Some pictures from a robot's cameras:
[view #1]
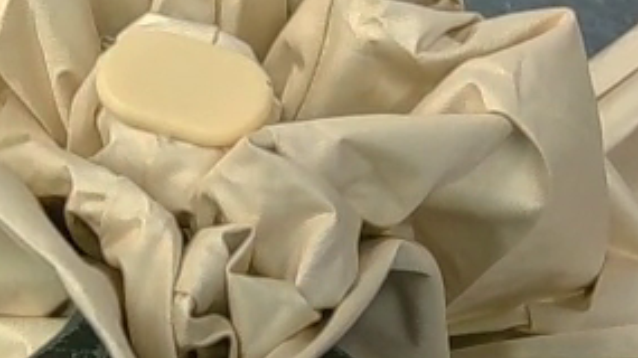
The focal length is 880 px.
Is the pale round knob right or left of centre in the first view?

Left.

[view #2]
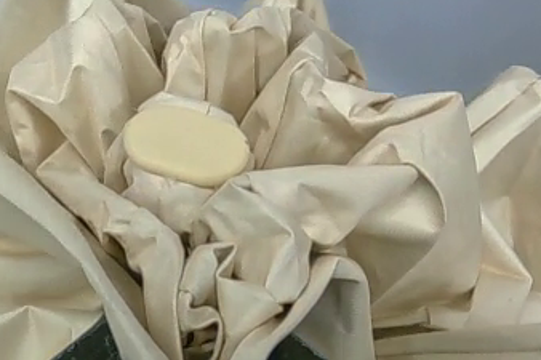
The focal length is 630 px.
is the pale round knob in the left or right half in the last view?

Left.

